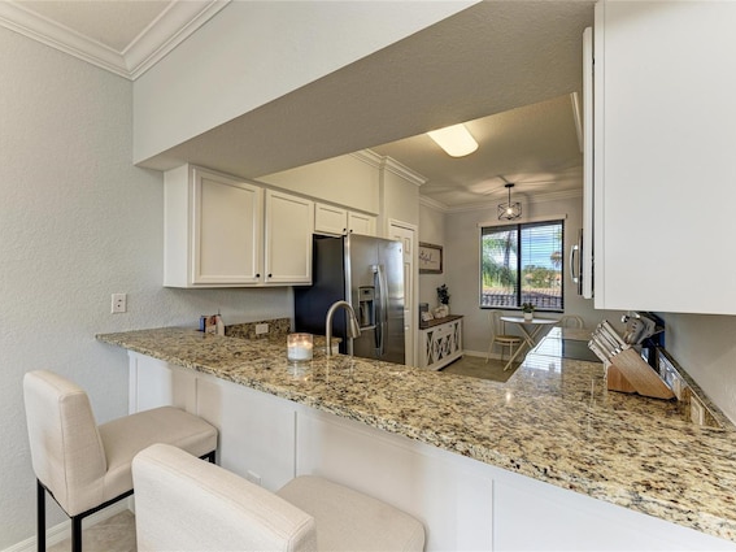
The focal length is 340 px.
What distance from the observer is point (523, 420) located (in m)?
0.84

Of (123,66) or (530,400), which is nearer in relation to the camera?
(530,400)

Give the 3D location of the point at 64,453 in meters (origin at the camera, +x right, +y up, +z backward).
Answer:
(-1.01, -0.59, -1.14)

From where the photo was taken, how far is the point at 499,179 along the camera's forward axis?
14.7 feet

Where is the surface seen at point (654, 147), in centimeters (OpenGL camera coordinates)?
(64, 29, -77)

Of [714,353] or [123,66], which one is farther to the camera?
[123,66]

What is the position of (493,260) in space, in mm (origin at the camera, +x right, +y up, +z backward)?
(2117, 262, -5782)

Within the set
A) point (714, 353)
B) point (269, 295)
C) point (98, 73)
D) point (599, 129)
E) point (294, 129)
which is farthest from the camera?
point (269, 295)

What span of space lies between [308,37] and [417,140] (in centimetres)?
215

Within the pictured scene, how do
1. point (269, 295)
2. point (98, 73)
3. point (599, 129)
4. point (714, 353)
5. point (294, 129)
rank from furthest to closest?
point (269, 295) > point (98, 73) > point (294, 129) > point (714, 353) > point (599, 129)

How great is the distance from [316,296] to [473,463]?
224 cm

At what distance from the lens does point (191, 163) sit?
2.07m

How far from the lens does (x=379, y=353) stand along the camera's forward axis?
3.17 meters

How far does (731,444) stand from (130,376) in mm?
2642

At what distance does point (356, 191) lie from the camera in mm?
3422

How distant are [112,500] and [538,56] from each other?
2.08m

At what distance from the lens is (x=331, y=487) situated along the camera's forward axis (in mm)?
1045

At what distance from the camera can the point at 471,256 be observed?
596 centimetres

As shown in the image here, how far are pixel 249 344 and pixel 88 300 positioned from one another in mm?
1030

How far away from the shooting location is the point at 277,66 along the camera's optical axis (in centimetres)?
129

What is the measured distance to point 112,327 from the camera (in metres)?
2.03

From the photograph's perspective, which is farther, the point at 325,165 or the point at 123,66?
the point at 325,165

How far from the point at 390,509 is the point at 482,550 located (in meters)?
0.25
